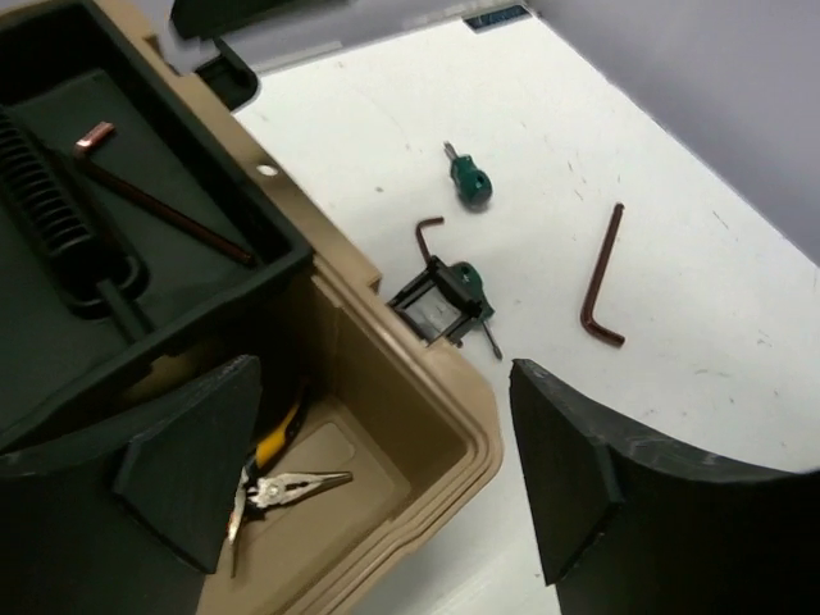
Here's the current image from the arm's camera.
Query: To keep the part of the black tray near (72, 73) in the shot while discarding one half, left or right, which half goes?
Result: right
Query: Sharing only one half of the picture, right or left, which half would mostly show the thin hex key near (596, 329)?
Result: right
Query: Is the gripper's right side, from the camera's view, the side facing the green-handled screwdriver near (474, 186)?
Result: yes
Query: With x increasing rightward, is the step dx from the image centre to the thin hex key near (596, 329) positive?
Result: yes
